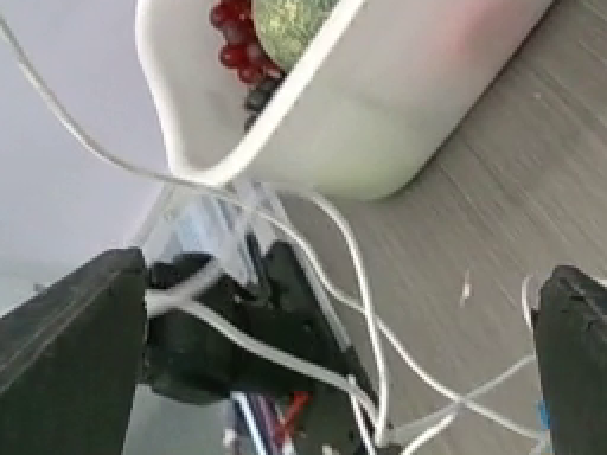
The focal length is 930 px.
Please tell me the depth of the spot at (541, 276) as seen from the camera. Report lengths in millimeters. About 521mm
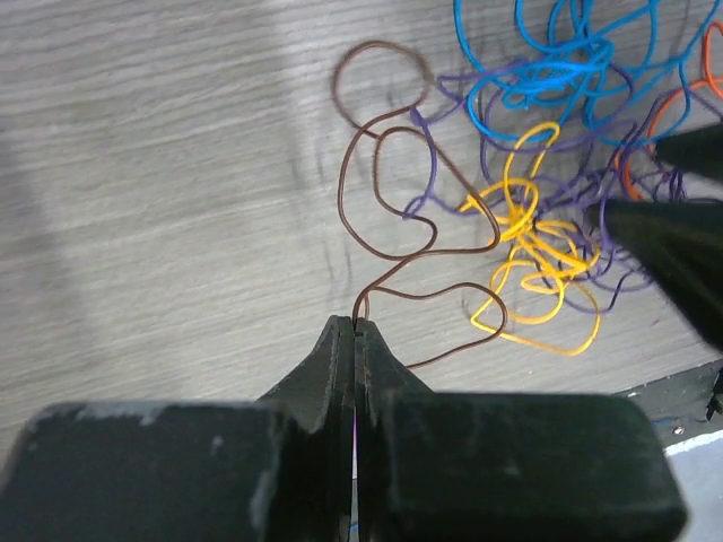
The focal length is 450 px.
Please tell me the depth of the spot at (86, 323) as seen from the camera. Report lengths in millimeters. About 204mm
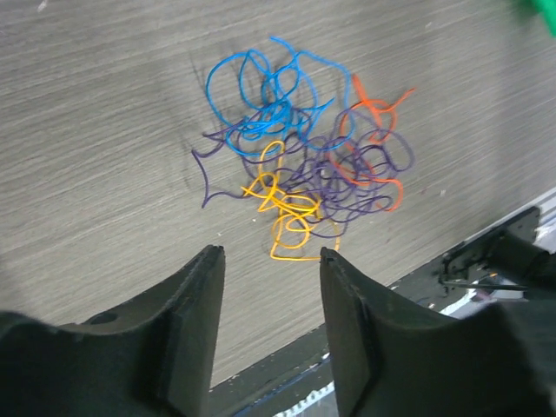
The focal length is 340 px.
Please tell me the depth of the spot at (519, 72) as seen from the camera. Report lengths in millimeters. About 403mm
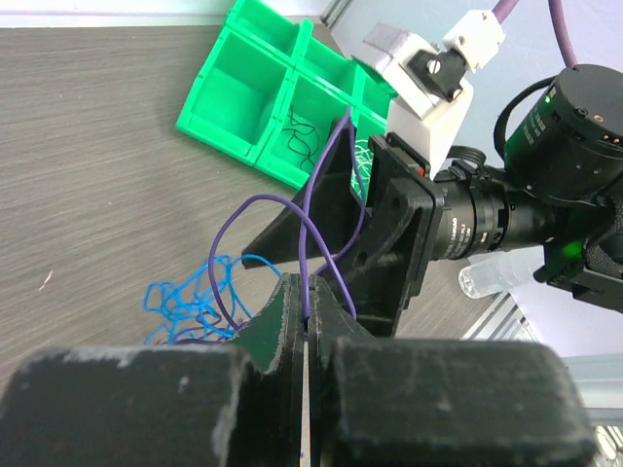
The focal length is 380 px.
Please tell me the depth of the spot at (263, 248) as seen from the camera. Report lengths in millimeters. About 271mm
